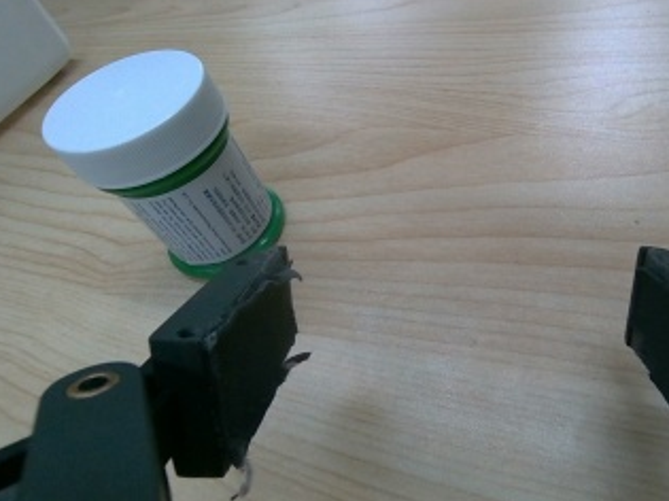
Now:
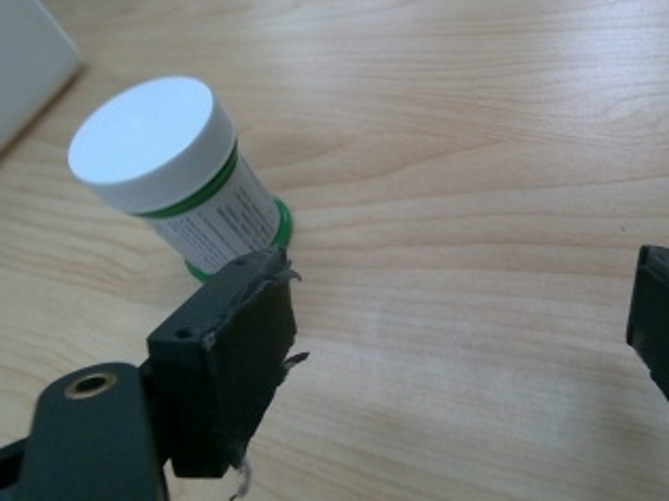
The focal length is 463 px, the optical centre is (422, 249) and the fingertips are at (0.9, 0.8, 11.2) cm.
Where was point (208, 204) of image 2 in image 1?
[194, 184]
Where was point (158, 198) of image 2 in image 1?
[138, 172]
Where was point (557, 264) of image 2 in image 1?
[568, 257]
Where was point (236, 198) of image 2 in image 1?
[225, 180]
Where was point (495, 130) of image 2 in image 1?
[500, 124]
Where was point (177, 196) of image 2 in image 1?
[159, 171]
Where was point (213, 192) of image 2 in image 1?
[200, 170]
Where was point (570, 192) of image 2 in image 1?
[579, 185]
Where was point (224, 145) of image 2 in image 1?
[214, 118]
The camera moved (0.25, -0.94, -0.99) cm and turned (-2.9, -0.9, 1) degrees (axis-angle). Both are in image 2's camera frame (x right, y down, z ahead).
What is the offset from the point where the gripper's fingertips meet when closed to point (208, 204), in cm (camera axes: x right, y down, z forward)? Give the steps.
In image 1: (194, 184)
Lens distortion: small
With the camera's turn undone = (194, 184) rotated by (2.9, 0.9, -1) degrees = (200, 164)
Shift in y = 164 - 204 = -40 px
Pixels from centre = 164 - 249 = -85 px
Depth = (focal length × move down - pixels from centre × move ahead) / shift = (463 × (-0.94) - (-85) × (-0.99)) / (-40) = (-435.22 - 84.15) / (-40) = -519.37 / (-40) = 13.0 cm
Right of the camera = (x - centre x) × depth / focal length = (208 - 422) × 13.0 / 463 = -6.0 cm
Down from the camera = (y - centre y) × depth / focal length = (204 - 249) × 13.0 / 463 = -1.3 cm
From the fingertips = (right, down, depth) - fingertips = (-6.0, -1.3, 13.0) - (0.9, 0.8, 11.2) = (-6.9, -2.1, 1.8) cm
Between the fingers? no
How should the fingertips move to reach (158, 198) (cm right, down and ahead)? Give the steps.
In image 1: (138, 172)
Lens distortion: small
With the camera's turn undone = (138, 172) rotated by (2.9, 0.9, -1) degrees = (144, 153)
Shift in y = 153 - 198 = -45 px
Pixels from centre = 153 - 249 = -96 px
Depth = (focal length × move down - pixels from centre × move ahead) / shift = (463 × (-0.94) - (-96) × (-0.99)) / (-45) = (-435.22 - 95.04) / (-45) = -530.26 / (-45) = 11.8 cm
Right of the camera = (x - centre x) × depth / focal length = (158 - 422) × 11.8 / 463 = -6.7 cm
Down from the camera = (y - centre y) × depth / focal length = (198 - 249) × 11.8 / 463 = -1.3 cm
From the fingertips = (right, down, depth) - fingertips = (-6.7, -1.3, 11.8) - (0.9, 0.8, 11.2) = (-7.6, -2.1, 0.6) cm
Between the fingers? no
